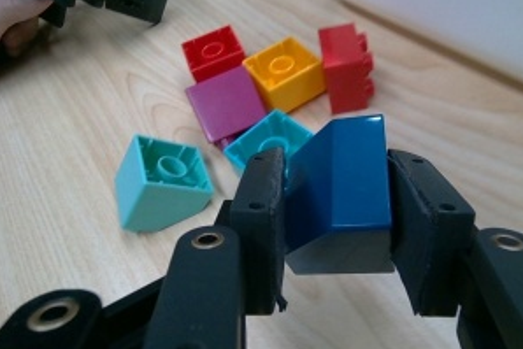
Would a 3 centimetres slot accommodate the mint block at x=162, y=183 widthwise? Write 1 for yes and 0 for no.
0

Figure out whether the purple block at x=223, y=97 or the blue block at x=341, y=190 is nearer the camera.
The blue block

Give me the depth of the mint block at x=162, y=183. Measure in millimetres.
155 millimetres

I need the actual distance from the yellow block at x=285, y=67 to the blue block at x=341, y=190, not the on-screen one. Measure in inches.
5 inches

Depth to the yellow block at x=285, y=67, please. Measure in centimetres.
20 centimetres

